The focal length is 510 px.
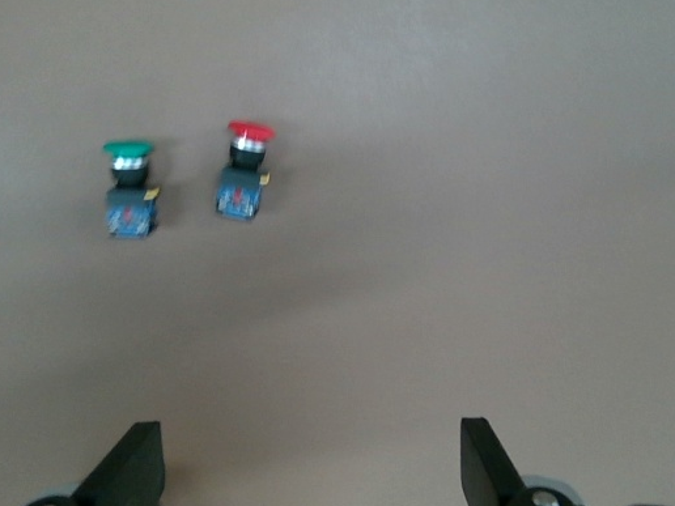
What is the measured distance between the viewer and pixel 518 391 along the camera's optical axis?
520 mm

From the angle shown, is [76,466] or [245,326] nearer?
[245,326]

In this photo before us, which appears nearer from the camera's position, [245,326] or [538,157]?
[538,157]

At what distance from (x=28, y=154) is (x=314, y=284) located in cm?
27.6

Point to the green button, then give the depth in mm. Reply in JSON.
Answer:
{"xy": [127, 185], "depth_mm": 431}

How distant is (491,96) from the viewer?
1.435ft

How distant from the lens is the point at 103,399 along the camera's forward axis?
1.666 feet

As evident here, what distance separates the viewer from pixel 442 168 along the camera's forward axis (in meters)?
0.454

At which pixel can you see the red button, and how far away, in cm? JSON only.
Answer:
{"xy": [250, 170], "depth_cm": 43.4}

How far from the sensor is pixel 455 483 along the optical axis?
1.804 ft

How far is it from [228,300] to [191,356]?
7.0cm

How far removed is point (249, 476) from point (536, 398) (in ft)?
1.026

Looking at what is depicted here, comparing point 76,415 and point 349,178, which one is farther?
point 76,415

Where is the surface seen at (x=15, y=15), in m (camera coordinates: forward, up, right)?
(0.409, 0.194, -0.262)

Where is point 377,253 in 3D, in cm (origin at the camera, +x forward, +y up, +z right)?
(47.5, 0.0, 3.8)

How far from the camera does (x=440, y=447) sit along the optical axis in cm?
53.6

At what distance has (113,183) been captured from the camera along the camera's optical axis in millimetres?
450

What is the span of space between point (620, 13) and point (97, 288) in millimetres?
526

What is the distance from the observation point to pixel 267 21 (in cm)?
41.6
